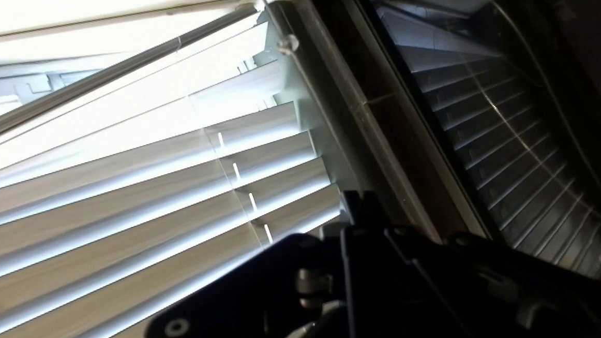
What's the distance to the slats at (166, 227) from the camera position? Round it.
about 41 cm
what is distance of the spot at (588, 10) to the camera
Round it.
about 141 cm
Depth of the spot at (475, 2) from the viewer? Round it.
about 103 cm
